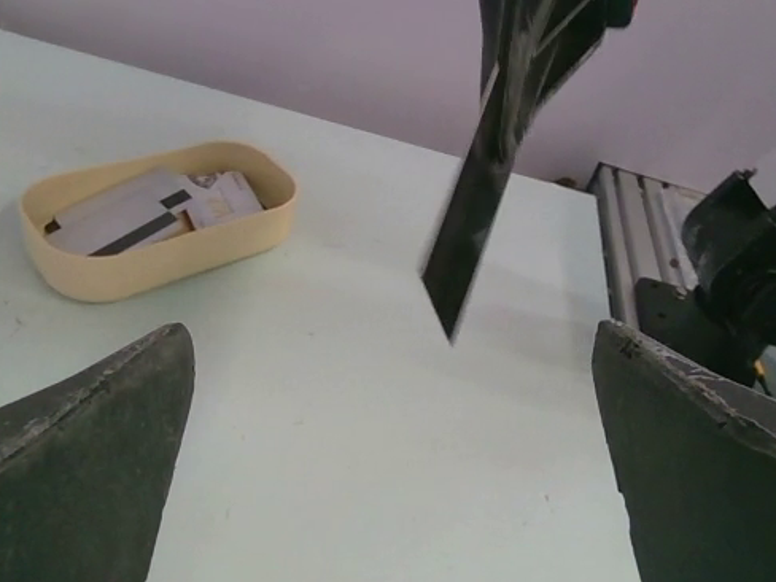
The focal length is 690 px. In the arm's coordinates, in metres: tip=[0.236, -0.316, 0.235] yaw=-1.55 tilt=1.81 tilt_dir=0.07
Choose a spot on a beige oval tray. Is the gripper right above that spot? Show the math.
Beige oval tray: pixel (120, 287)
Going straight down, the gripper lands: below the image
Gap right in the image ≈ -0.141 m
Gap up in the image ≈ 0.234 m
Image right, in the arm's axes = (cos(yaw), sin(yaw)) = (cos(-1.55), sin(-1.55)) = (0.021, -1.000)
Image up, in the arm's axes = (-sin(yaw), cos(yaw)) = (1.000, 0.021)
Move = gap right * image right + gap up * image up = -0.141 * (0.021, -1.000) + 0.234 * (1.000, 0.021) = (0.231, 0.146) m
New position = tip + move = (0.236, -0.316) + (0.231, 0.146) = (0.467, -0.170) m
Length of the move = sqrt(0.231^2 + 0.146^2) = 0.273 m
Lined up (within 0.02 m)? 0.273 >= 0.02, so no
